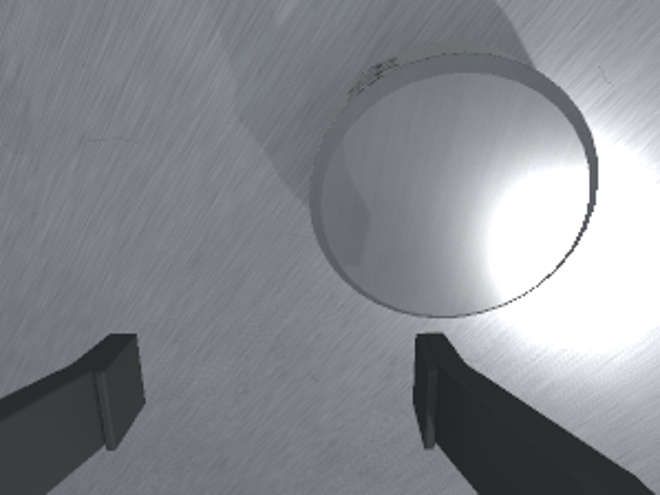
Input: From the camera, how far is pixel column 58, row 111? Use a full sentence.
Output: The picture puts pixel column 58, row 111 at a depth of 17.7 cm.
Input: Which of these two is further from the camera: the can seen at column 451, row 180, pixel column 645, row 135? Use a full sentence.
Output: Between the can seen at column 451, row 180 and pixel column 645, row 135, the object deeper in the scene is pixel column 645, row 135.
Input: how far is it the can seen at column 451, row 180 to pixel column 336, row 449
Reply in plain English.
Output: Straight-line distance, the can seen at column 451, row 180 to pixel column 336, row 449: 16.7 cm.
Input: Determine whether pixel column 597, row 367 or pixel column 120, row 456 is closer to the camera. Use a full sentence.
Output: Between pixel column 597, row 367 and pixel column 120, row 456, the one that comes first in depth is pixel column 597, row 367.
